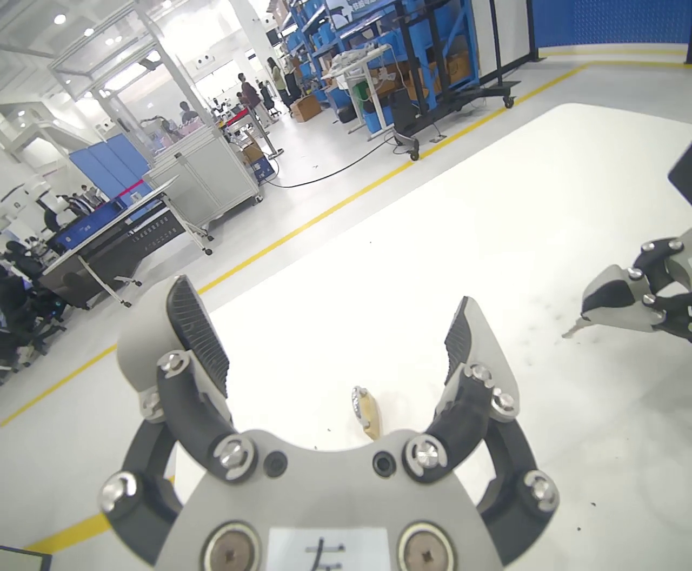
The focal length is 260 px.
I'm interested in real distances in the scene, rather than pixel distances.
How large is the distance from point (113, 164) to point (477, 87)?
300.16 inches

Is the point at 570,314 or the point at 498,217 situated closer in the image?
the point at 570,314

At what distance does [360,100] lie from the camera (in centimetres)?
318.7

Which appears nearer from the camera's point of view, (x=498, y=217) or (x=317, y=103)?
(x=498, y=217)

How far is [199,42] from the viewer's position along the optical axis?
5246mm

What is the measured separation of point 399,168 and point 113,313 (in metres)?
3.382

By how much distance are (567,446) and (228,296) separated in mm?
2107

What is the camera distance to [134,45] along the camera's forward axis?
2157 millimetres

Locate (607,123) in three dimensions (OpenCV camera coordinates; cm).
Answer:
(52.4, -31.7, 44.4)

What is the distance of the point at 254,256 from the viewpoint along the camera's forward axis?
2.299 metres

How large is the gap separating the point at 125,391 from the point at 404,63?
3875 millimetres

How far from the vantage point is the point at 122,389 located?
180.4cm

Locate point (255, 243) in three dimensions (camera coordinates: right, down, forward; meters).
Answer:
(-0.772, -0.422, 2.465)

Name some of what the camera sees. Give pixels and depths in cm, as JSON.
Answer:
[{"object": "key", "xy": [577, 326], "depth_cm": 24.6}, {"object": "padlock", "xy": [367, 410], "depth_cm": 26.6}]

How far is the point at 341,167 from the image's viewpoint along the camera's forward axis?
2.839m

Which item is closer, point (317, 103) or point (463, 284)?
point (463, 284)

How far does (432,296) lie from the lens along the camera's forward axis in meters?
0.361

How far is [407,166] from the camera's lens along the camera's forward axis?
2.197 metres
